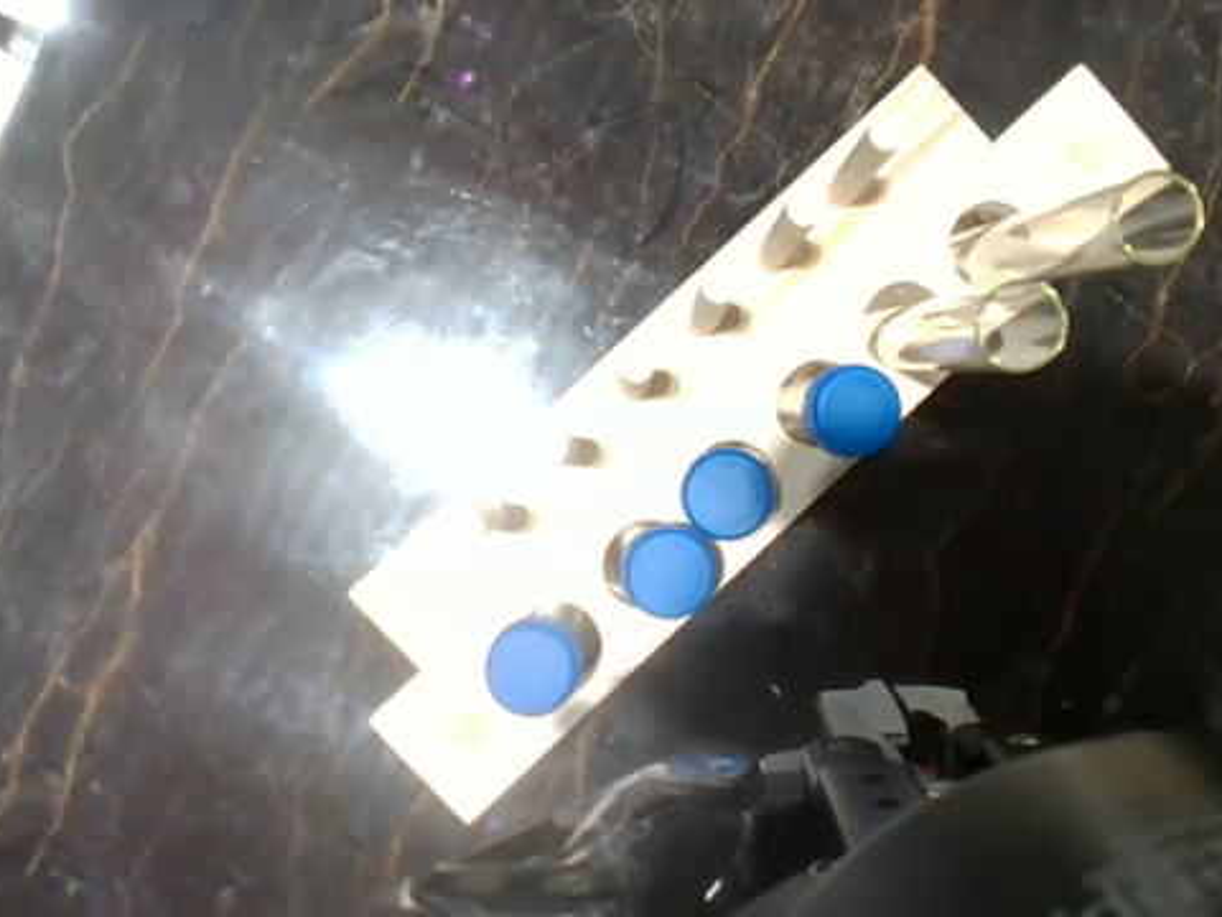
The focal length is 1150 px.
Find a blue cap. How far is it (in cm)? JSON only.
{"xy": [854, 398], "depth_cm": 25.3}
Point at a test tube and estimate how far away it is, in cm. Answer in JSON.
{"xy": [1129, 227], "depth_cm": 20.1}
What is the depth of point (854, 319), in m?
0.286
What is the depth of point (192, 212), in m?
0.350
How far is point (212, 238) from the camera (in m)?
0.351
